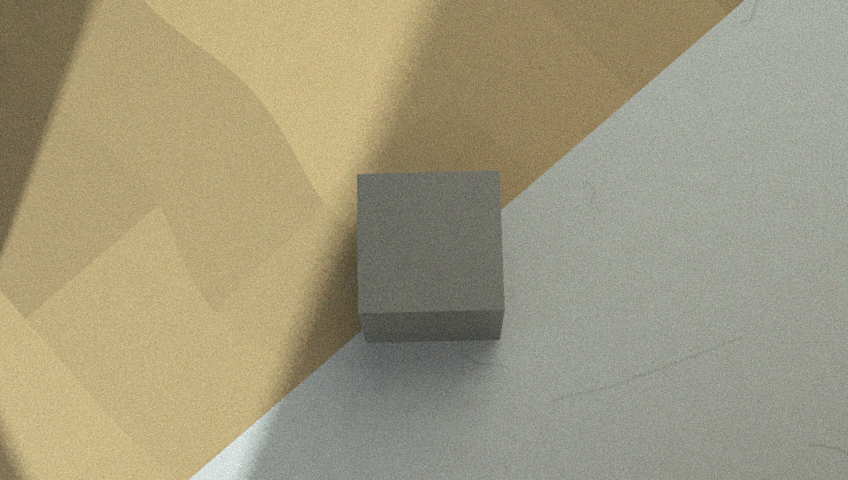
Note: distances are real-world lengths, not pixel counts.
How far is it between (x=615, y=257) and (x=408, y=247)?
0.074 metres

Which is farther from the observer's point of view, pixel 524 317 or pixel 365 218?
pixel 524 317

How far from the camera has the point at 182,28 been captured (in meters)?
0.475

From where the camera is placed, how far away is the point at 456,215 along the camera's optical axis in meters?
0.414

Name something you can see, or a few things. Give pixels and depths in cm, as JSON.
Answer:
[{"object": "block", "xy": [430, 256], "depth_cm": 41.1}]

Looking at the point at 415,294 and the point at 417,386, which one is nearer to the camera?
the point at 415,294

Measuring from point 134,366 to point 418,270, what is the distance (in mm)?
97

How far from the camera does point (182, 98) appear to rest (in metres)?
0.468

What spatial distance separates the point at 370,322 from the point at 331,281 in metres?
0.037

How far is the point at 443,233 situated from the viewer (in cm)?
41.3

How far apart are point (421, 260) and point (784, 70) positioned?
14.1cm

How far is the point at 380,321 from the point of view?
417 mm

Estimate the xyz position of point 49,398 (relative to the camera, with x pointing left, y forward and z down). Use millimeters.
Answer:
(112, 443, 47)

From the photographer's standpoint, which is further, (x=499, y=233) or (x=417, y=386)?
(x=417, y=386)

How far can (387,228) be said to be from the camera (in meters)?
0.413

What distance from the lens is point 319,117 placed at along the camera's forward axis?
0.466 metres

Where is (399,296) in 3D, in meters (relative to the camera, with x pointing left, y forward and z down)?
(0.007, 0.408, 0.016)

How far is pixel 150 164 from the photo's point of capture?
0.462m
